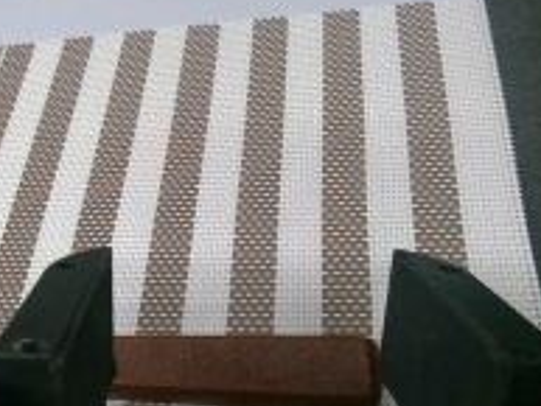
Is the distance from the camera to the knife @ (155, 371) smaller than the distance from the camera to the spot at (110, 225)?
Yes
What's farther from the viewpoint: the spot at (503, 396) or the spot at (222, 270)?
spot at (222, 270)
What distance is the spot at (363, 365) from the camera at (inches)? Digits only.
4.1
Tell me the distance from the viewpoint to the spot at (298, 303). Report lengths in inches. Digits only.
5.8
